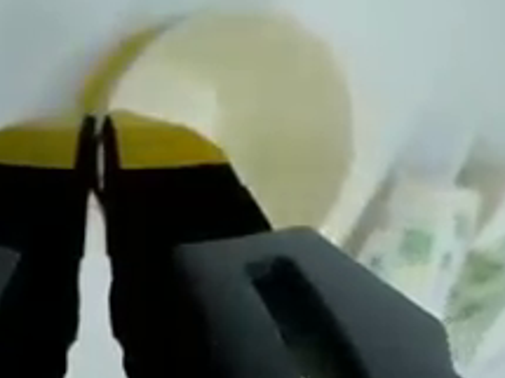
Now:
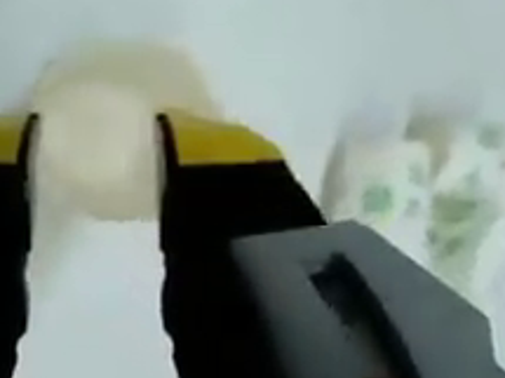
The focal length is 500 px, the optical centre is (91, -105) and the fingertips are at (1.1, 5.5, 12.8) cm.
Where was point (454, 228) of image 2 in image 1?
[477, 290]
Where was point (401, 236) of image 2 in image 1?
[426, 287]
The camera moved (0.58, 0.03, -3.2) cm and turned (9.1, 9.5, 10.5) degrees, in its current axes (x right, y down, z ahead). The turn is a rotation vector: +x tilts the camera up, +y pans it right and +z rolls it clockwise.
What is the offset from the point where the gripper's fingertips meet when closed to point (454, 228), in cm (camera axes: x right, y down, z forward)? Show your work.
Match in image 1: (477, 290)
Lens distortion: too large to triangulate
Depth by eye: about 18.0 cm
Right of the camera: about 20.9 cm
Down from the camera: about 19.2 cm
From the fingertips = (right, down, depth) - fingertips = (20.9, 19.2, 18.0) - (1.1, 5.5, 12.8) = (19.8, 13.7, 5.2) cm
Between the fingers? no
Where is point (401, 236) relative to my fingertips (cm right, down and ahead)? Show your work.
Match in image 1: (426, 287)
Lens distortion: too large to triangulate
Depth by eye: about 17.5 cm
Right of the camera: about 16.0 cm
Down from the camera: about 17.7 cm
From the fingertips = (right, down, depth) - fingertips = (16.0, 17.7, 17.5) - (1.1, 5.5, 12.8) = (14.9, 12.2, 4.7) cm
Between the fingers? no
